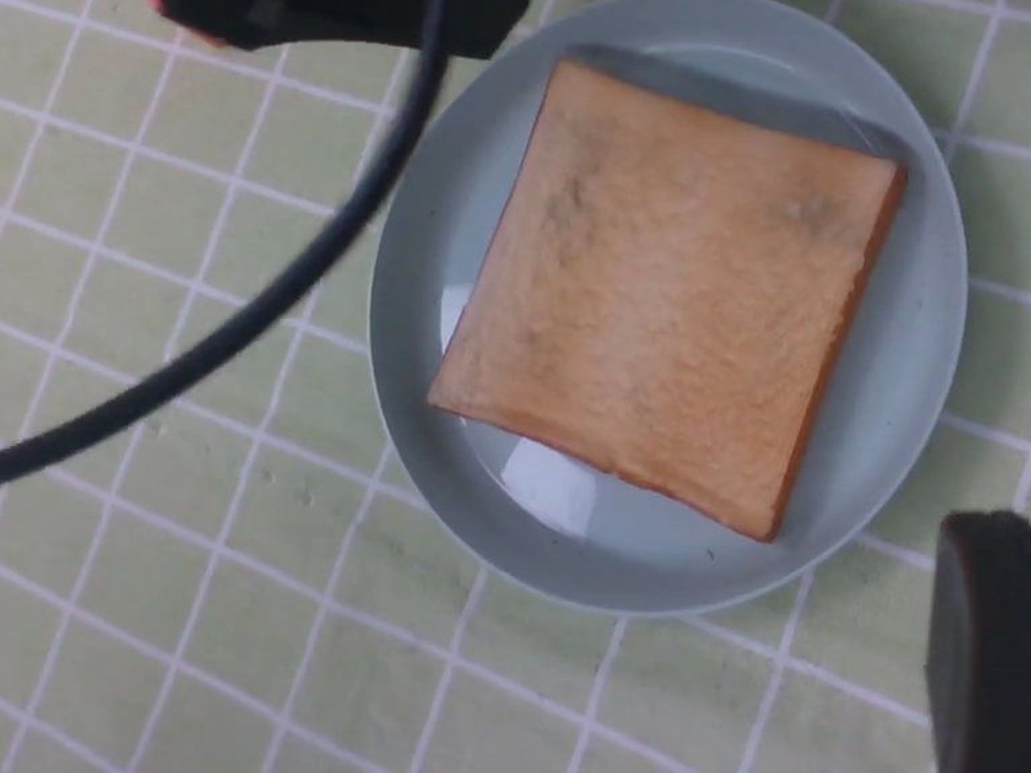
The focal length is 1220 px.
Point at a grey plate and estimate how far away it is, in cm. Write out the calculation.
Location: (588, 538)
Edge pixels: (406, 466), (932, 137)
Size in pixels = √((932 − 406)² + (466 − 137)²) = 620 px
Physical size ≈ 18.6 cm
Depth = focal length × physical size ÷ size in pixels = 1220 × 18.6 ÷ 620 = 36.6 cm
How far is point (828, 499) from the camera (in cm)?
34.9
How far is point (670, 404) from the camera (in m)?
0.356
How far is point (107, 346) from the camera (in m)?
0.449
